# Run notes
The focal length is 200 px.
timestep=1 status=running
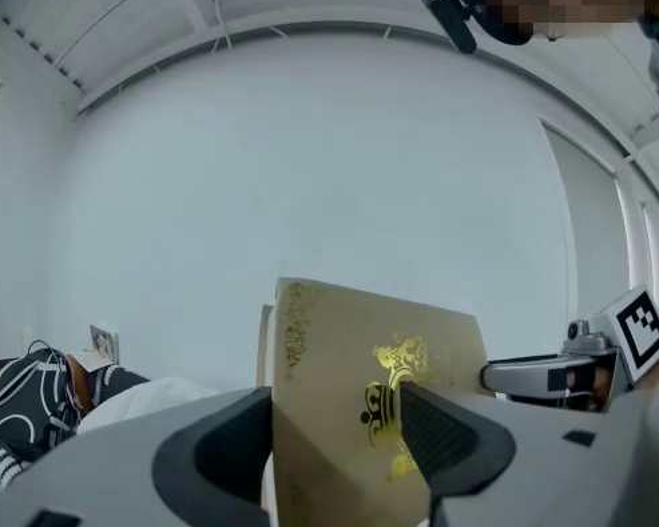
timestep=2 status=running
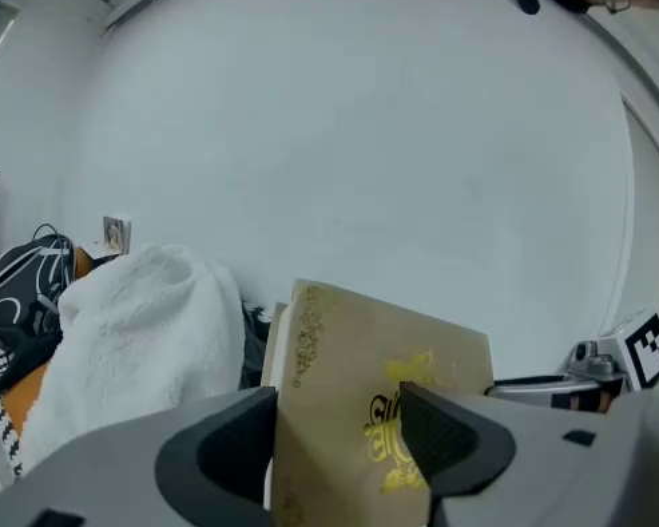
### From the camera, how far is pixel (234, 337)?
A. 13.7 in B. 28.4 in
A. 13.7 in

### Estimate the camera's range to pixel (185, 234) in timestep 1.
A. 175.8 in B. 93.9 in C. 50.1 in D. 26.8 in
D. 26.8 in

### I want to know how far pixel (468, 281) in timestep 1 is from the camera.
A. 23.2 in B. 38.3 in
A. 23.2 in

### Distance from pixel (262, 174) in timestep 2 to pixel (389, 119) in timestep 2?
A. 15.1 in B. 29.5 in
A. 15.1 in

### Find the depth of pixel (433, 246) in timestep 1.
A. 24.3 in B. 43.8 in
A. 24.3 in

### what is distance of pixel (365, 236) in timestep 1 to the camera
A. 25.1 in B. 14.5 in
A. 25.1 in

